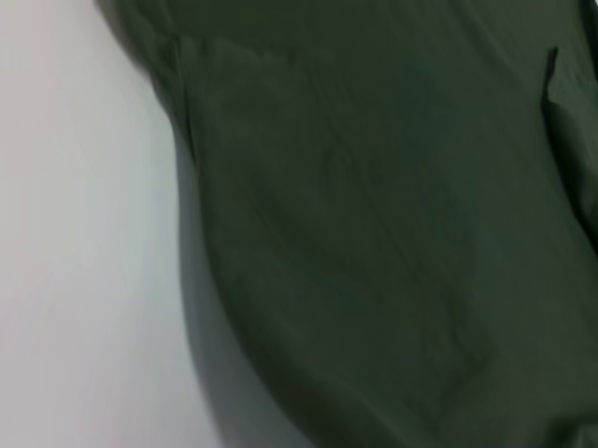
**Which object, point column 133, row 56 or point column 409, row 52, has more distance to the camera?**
point column 409, row 52

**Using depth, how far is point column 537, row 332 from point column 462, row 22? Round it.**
21 centimetres

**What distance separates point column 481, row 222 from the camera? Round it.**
34 centimetres

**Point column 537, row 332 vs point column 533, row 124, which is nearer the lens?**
point column 537, row 332

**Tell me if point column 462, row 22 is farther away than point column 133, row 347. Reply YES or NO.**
YES

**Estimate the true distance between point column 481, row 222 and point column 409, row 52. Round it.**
11 centimetres

